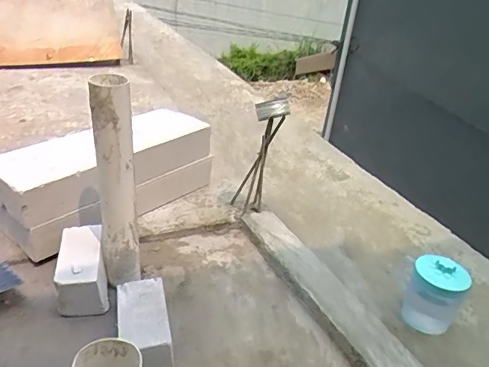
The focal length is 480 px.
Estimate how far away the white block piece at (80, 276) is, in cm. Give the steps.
Opposite edges: (73, 227), (83, 316)
True size ≈ 20.6 cm
Apparent size = √((83 - 73)² + (316 - 227)²) = 90 px
Distance = focal length · true size / apparent size = 480 · 20.6 / 90 = 109.9 cm
